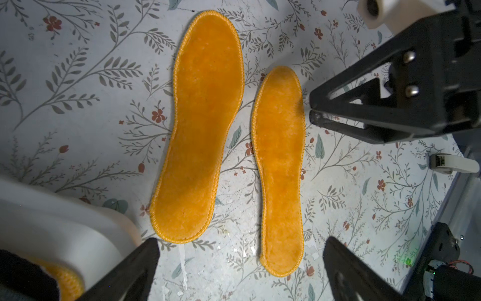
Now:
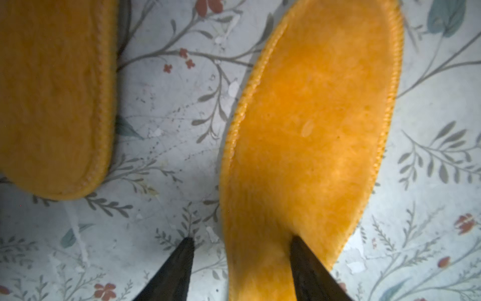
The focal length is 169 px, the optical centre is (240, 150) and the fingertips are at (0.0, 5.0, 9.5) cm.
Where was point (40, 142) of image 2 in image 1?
[184, 212]
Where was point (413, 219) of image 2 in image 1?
[329, 226]
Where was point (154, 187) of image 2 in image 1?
[227, 229]
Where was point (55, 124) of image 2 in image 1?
[192, 202]
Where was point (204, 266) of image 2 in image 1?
[250, 272]
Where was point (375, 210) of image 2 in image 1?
[316, 225]
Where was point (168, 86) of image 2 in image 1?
[235, 180]
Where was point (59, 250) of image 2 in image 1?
[170, 280]
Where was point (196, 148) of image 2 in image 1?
[246, 206]
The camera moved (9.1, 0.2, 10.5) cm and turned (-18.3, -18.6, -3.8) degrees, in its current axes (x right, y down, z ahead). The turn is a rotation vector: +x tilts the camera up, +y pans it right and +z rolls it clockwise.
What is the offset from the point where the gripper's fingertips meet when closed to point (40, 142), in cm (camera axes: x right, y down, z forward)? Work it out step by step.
Same point in image 1: (184, 212)
Lens distortion: small
Corrected for the turn = (184, 212) rotated by (18.3, 18.6, 3.8) degrees = (241, 152)
Disparity in x = 241 - 40 = 201 px
Pixels from centre = 241 - 240 = 1 px
Depth = (focal length * move right - pixels from centre * move ahead) / disparity = (169 * 9.1 - 1 * 10.5) / 201 = (1537.9 - 10.5) / 201 = 1527.4 / 201 = 7.6 cm
Right of the camera = (x - centre x) * depth / focal length = (40 - 240) * 7.6 / 169 = -9.0 cm
Down from the camera = (y - centre y) * depth / focal length = (142 - 150) * 7.6 / 169 = -0.4 cm
Offset = (right, down, depth) - fingertips = (-9.0, -0.4, 7.6) - (0.0, 5.0, 9.5) = (-9.0, -5.4, -1.9) cm
Between the fingers? no
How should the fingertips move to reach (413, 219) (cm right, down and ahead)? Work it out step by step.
Same point in image 1: (329, 226)
Lens distortion: small, but non-square pixels can throw off triangulation
Estimated depth: about 9.4 cm
Right of the camera: about 9.7 cm
Down from the camera: about 3.6 cm
Offset = (right, down, depth) - fingertips = (9.7, 3.6, 9.4) - (0.0, 5.0, 9.5) = (9.7, -1.4, -0.1) cm
Between the fingers? no
